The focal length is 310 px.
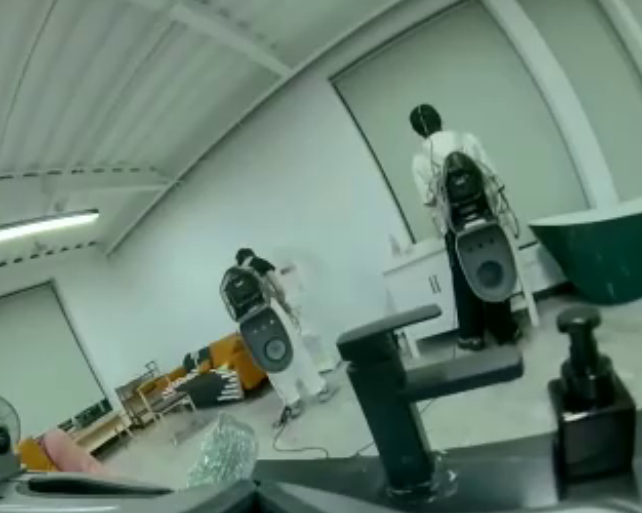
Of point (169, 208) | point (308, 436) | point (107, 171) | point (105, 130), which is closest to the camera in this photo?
point (308, 436)

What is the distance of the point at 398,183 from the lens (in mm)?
2883

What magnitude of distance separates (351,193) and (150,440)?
3.307 m

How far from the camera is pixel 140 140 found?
8.959 feet

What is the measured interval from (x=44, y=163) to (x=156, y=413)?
8.673ft

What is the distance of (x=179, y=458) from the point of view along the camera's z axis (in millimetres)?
2003

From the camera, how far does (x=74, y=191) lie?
2.377 meters

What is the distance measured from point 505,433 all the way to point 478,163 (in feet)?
4.870

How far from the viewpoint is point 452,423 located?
54.70 inches

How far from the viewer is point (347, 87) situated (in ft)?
9.528

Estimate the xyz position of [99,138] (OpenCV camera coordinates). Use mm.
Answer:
(-1869, -1152, 2316)

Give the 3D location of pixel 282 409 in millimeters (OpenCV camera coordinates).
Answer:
(-291, 1244, 2310)

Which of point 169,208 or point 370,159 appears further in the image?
point 169,208

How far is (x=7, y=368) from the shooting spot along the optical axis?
2319 mm

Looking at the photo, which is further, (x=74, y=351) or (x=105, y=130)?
(x=74, y=351)

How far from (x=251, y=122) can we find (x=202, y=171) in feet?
2.643

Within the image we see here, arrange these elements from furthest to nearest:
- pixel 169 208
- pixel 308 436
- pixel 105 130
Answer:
1. pixel 169 208
2. pixel 105 130
3. pixel 308 436

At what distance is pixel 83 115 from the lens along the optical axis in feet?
6.471

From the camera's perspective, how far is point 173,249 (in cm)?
371.3

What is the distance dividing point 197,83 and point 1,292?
3.347 metres

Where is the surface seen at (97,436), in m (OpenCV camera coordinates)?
(-2.670, 2.083, 2.664)

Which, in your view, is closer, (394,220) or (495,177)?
(495,177)

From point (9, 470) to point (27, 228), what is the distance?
3.039m
